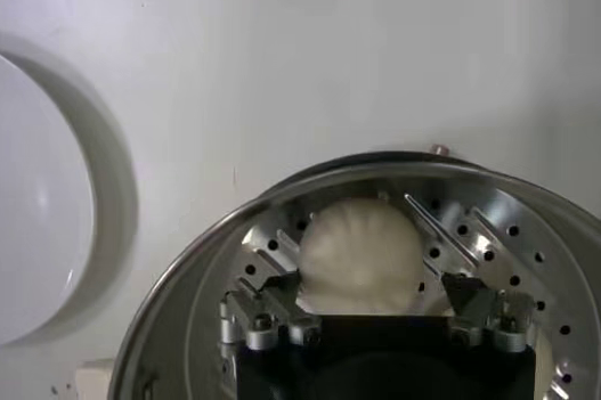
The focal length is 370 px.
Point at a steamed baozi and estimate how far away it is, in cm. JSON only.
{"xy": [362, 260], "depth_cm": 20.0}
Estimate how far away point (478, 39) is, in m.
0.36
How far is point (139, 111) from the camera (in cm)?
37.5
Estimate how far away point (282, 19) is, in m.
0.36
